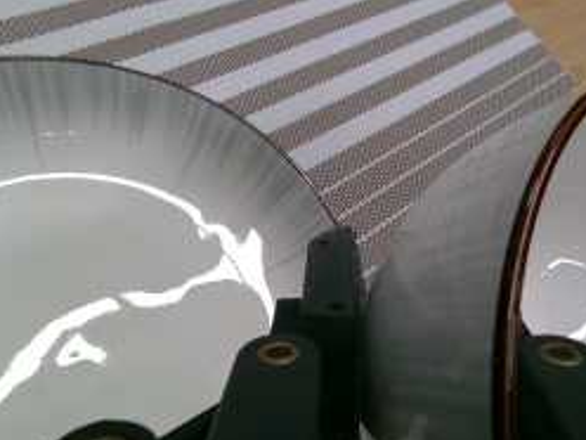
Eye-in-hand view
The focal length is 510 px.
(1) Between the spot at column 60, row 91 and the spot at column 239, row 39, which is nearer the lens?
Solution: the spot at column 60, row 91
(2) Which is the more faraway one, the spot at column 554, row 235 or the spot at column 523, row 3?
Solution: the spot at column 523, row 3
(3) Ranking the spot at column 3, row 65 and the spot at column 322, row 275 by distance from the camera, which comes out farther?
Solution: the spot at column 3, row 65
